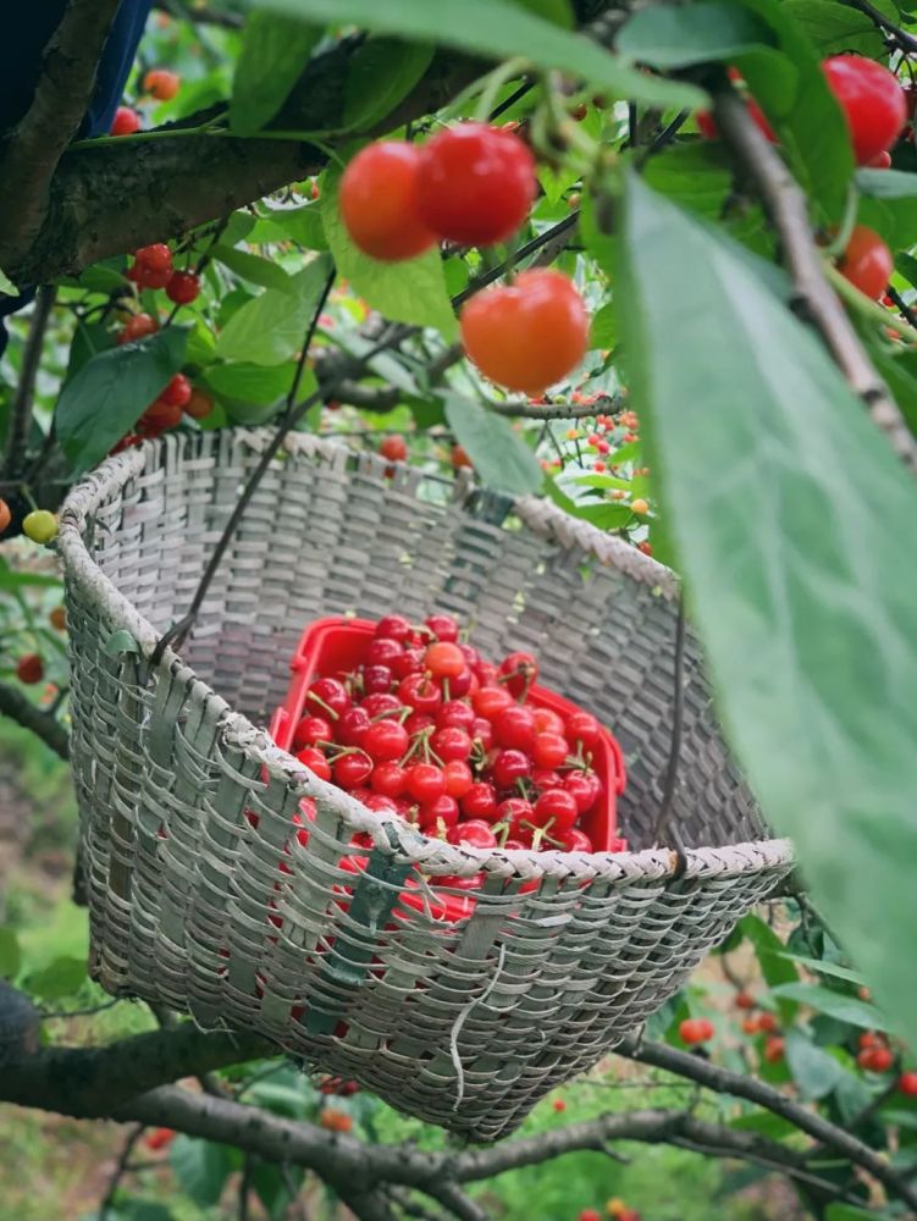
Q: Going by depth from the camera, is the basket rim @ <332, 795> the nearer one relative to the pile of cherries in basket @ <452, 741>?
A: Yes.
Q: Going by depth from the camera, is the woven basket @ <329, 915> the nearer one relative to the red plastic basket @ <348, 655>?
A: Yes.
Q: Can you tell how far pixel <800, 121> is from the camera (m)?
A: 0.596m.
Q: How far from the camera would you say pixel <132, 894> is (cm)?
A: 89.4cm.
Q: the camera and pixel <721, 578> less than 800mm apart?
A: Yes.
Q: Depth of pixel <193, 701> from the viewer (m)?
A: 0.824m.
